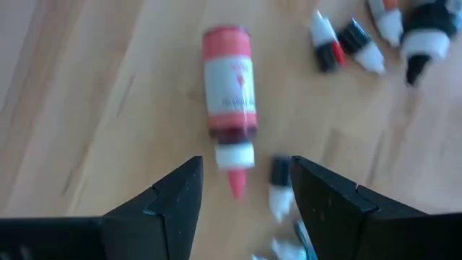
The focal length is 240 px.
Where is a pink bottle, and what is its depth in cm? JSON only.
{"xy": [228, 69], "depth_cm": 14.3}
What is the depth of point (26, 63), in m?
0.17
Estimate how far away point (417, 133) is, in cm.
19.5
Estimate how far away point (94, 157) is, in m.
0.17
